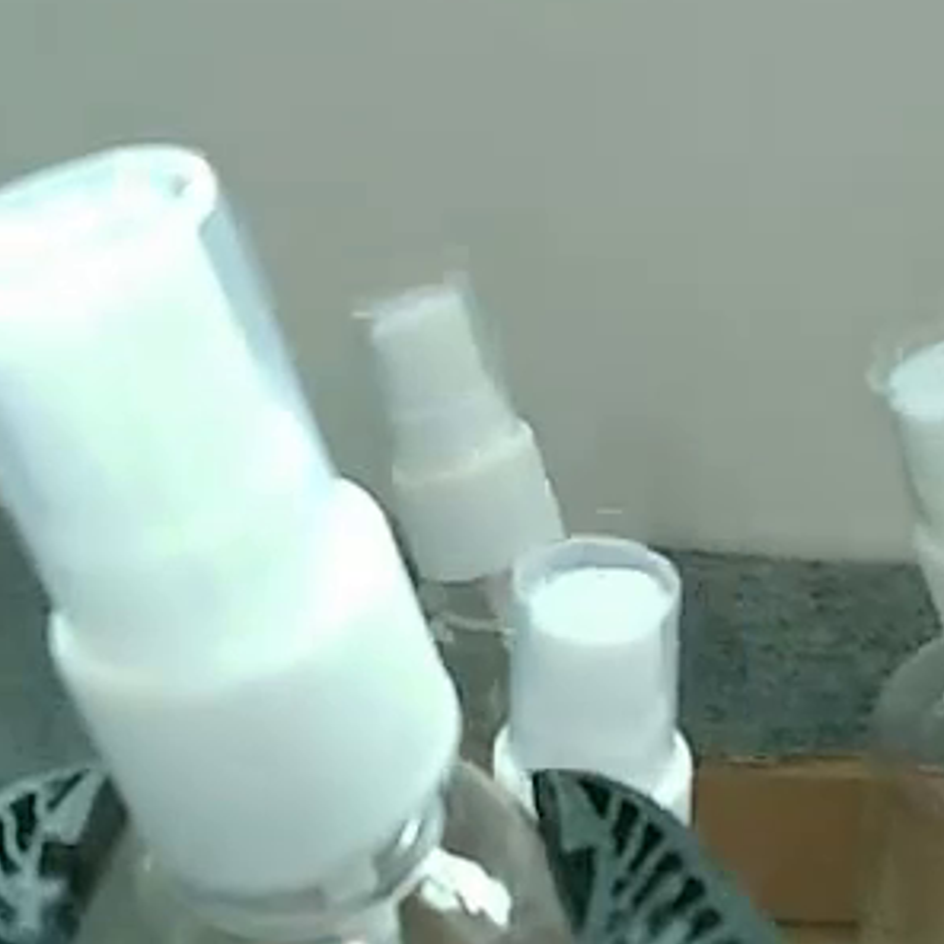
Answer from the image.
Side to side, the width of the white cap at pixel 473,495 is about 1.8 cm.
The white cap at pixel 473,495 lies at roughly 20.1 cm from the camera.
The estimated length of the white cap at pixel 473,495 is 4.2 cm.
